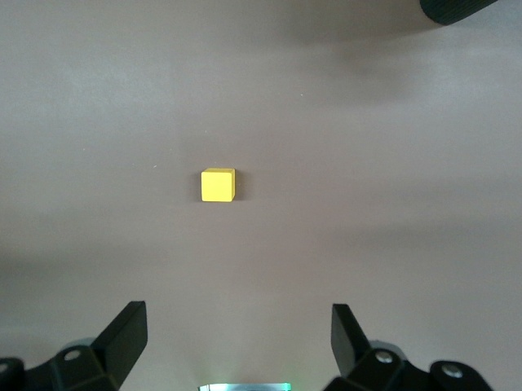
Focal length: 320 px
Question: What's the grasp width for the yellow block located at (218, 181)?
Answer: 53 mm

